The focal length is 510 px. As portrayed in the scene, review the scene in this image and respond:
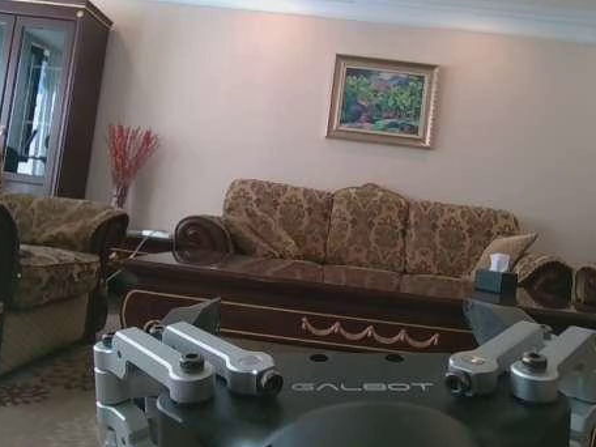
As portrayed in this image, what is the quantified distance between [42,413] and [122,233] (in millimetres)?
1082

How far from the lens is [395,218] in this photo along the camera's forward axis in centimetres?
349.9

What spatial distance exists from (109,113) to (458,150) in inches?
105.21

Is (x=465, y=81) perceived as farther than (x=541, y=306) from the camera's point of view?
Yes

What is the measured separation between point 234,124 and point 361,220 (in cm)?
122.8

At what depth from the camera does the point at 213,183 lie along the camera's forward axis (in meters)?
3.885

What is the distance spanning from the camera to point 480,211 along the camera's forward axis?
3.457m

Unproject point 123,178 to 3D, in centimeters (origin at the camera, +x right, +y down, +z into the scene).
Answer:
(-126.9, -33.3, 377.0)

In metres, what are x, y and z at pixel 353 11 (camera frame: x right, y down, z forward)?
(0.426, -1.631, 3.815)

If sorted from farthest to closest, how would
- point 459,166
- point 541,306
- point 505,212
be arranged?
point 459,166 > point 505,212 > point 541,306

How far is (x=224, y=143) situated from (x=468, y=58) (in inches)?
77.08

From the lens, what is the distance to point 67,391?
1888 mm

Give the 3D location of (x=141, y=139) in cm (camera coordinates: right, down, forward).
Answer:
(-117.1, -63.8, 386.4)

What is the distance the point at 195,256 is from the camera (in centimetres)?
210.3

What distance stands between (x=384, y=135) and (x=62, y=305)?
2.497 meters

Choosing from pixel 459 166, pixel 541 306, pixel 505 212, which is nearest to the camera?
pixel 541 306

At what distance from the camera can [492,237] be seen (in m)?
3.393

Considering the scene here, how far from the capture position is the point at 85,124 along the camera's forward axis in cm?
381.5

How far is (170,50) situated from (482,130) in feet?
8.069

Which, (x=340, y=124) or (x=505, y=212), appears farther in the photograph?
(x=340, y=124)

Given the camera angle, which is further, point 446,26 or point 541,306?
point 446,26

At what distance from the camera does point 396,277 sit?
2.143 metres

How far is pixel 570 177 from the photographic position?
3670mm
